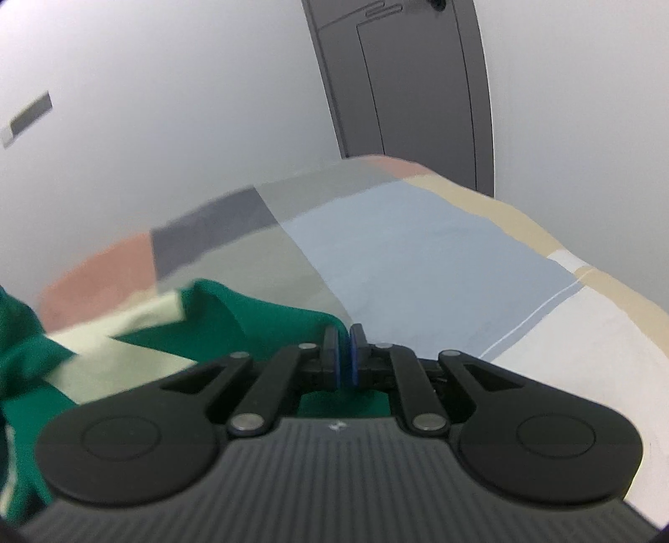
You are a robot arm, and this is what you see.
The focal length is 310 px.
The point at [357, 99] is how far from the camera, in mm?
Maybe 1176 mm.
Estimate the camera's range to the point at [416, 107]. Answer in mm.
901 mm or so.
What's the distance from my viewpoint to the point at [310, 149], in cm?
Close to 153.2 cm.
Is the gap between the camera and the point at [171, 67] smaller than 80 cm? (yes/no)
no
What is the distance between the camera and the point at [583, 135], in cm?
Roughly 48.3 cm.
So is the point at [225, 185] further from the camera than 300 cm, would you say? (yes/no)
no
